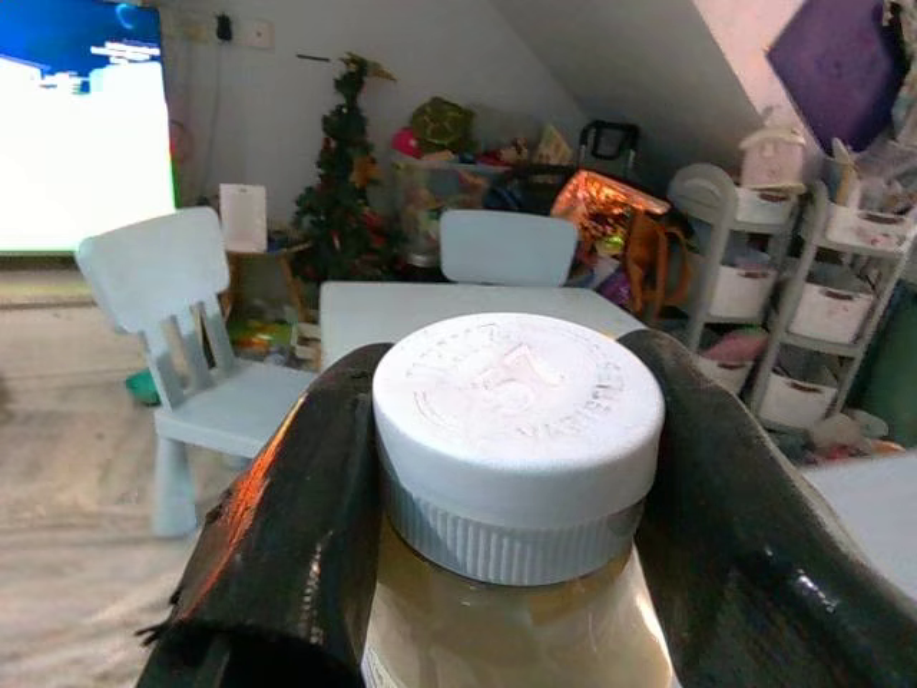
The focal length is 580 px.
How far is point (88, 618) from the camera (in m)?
0.994
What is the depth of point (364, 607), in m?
0.065
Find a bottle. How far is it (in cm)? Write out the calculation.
Location: (520, 422)
Endpoints: (386, 500), (641, 500)
Apparent span = 641 - 386 = 255 px
Physical span: about 3.0 cm
Depth = focal length * physical span / apparent span = 580 * 3.0 / 255 = 6.8 cm
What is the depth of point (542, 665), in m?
0.076
